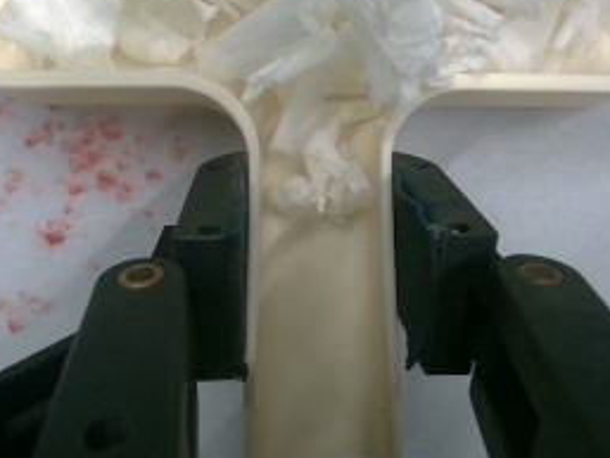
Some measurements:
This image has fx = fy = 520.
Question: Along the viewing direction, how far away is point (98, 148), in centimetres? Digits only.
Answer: 11.4

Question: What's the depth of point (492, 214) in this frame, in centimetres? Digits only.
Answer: 11.7

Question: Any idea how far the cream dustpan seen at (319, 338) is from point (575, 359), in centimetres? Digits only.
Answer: 5.0

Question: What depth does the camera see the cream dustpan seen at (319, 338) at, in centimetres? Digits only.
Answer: 9.7

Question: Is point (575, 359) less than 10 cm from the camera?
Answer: Yep.

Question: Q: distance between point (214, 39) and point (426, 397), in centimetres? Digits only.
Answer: 8.7

